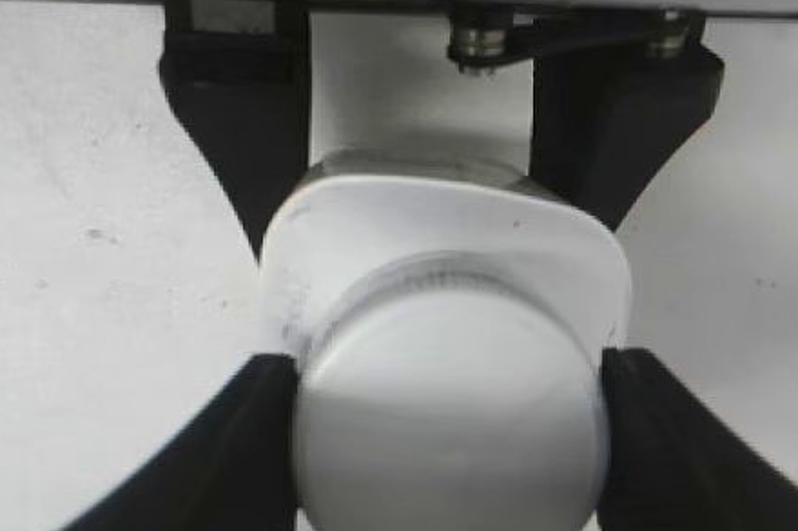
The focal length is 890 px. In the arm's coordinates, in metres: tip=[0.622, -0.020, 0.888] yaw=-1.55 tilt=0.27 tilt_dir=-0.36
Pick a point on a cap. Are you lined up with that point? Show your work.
Cap: at (445, 453)
Going straight down, the gripper lands at: (450, 416)
Error right in the image: about -0.003 m
Error up in the image: about 0.004 m
Image right, in the arm's axes = (cos(yaw), sin(yaw)) = (cos(-1.55), sin(-1.55)) = (0.021, -1.000)
Image up, in the arm's axes = (-sin(yaw), cos(yaw)) = (1.000, 0.021)
Move = error right * image right + error up * image up = -0.003 * (0.021, -1.000) + 0.004 * (1.000, 0.021) = (0.004, 0.003) m
Target = tip + move = (0.622, -0.020) + (0.004, 0.003) = (0.626, -0.017) m
Length of the move = sqrt(0.004^2 + 0.003^2) = 0.005 m
Lined up (within 0.02 m)? 0.005 < 0.02, so yes
